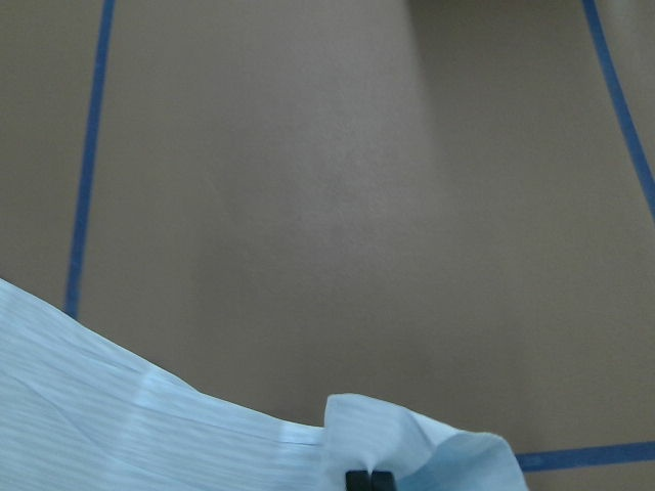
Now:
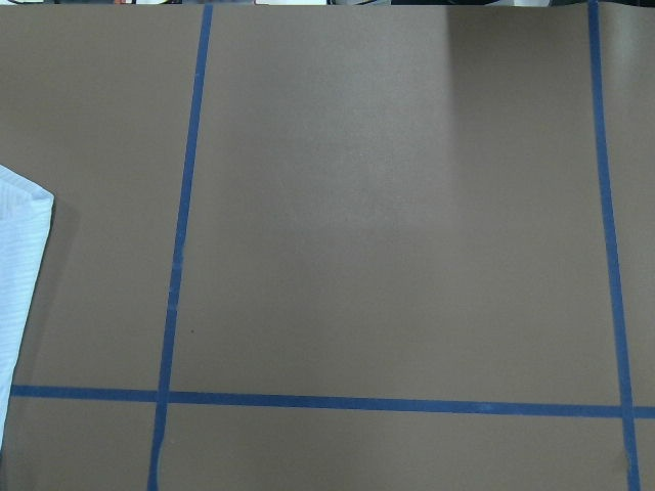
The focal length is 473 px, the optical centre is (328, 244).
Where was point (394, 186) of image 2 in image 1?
[359, 168]
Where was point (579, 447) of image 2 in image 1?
out of view
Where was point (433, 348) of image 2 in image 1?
[440, 380]
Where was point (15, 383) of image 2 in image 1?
out of view
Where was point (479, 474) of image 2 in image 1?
out of view
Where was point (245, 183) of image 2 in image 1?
[161, 185]
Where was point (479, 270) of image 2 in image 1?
[488, 263]
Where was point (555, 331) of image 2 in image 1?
[609, 336]
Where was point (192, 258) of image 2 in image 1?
[89, 290]
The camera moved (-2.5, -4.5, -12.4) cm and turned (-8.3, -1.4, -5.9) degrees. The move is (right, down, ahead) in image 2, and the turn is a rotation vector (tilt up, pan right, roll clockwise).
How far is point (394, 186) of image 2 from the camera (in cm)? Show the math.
Match in image 1: (359, 168)
Lens distortion: small
With the camera's turn undone = (359, 168) rotated by (8.3, 1.4, 5.9) degrees = (383, 100)
Shift in y = 100 - 186 = -86 px
Pixels from centre = 100 - 244 = -144 px
Depth = (focal length · move down - pixels from centre · move ahead) / shift = (473 · (-4.5) - (-144) · (-12.4)) / (-86) = (-2128.5 - 1785.6) / (-86) = -3914.1 / (-86) = 45.5 cm
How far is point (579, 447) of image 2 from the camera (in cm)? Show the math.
Match in image 1: out of view, so can't triangulate
Depth ≈ 39.6 cm
